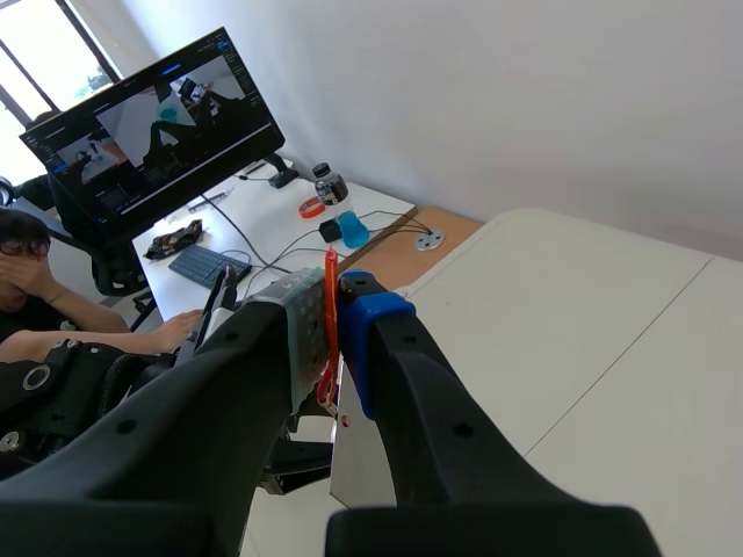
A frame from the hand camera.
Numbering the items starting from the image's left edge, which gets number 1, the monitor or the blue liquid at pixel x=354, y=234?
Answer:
the monitor
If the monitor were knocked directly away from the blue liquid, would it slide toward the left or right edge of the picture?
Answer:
left
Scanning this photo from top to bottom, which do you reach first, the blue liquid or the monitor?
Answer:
the monitor
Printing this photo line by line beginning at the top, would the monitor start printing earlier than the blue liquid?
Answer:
yes
